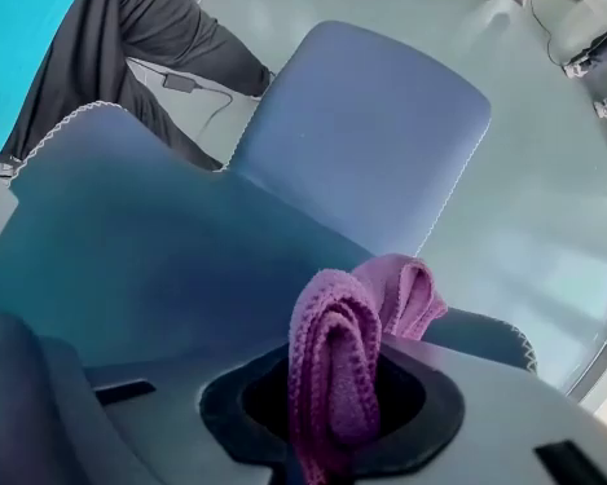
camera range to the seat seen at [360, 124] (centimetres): 27.7
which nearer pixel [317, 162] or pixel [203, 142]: pixel [317, 162]
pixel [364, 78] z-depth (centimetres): 25.9
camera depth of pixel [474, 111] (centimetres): 22.1
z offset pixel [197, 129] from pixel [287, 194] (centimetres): 49.2
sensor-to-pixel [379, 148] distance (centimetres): 27.7
